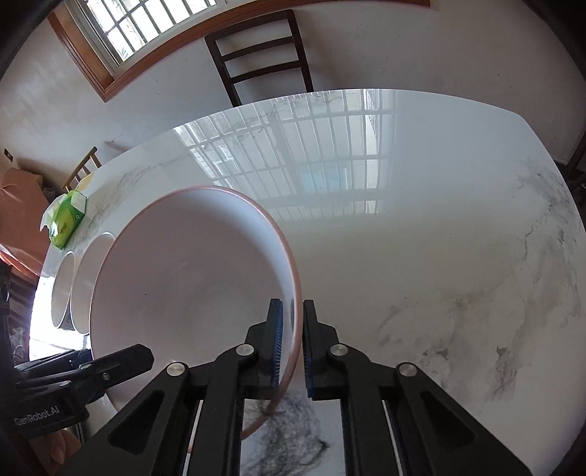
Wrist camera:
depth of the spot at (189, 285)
Looks like 0.164 metres.
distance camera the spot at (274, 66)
0.647 metres.
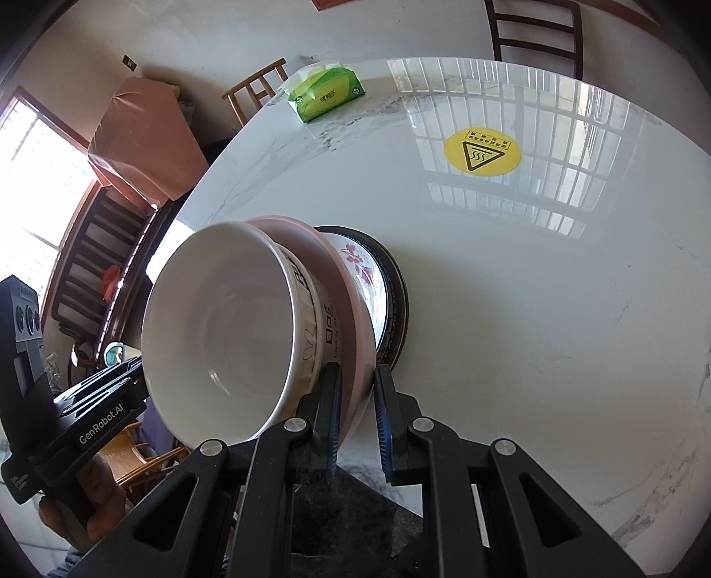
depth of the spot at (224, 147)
Looks like 2.026 metres.
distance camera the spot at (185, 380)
0.142 metres.
